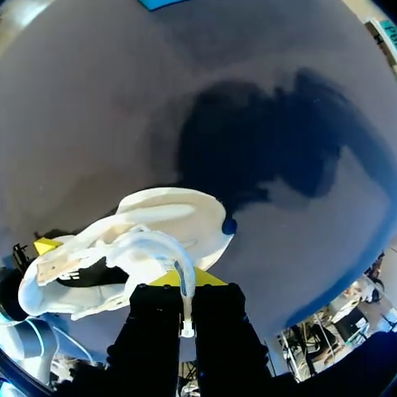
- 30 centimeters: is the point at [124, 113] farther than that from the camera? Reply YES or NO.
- NO.
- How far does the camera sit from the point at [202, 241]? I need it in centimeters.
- Approx. 14.0 centimeters.
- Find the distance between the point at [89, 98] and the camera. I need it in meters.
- Approx. 0.158 meters.
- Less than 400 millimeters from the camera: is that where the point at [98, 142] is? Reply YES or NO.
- YES.
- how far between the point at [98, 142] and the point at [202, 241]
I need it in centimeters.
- Approx. 16.1 centimeters.
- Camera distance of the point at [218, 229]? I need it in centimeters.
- Approx. 14.1 centimeters.
